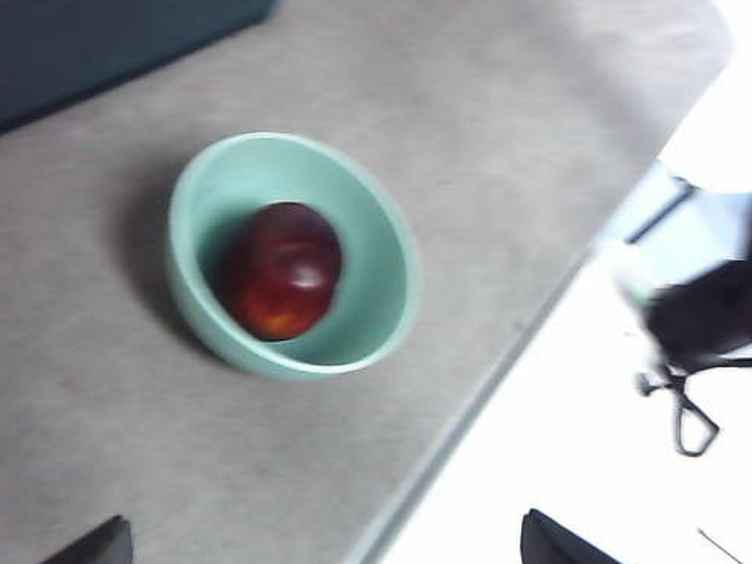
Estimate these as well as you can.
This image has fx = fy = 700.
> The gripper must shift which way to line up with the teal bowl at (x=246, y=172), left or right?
left
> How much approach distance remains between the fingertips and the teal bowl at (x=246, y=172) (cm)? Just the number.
24.8
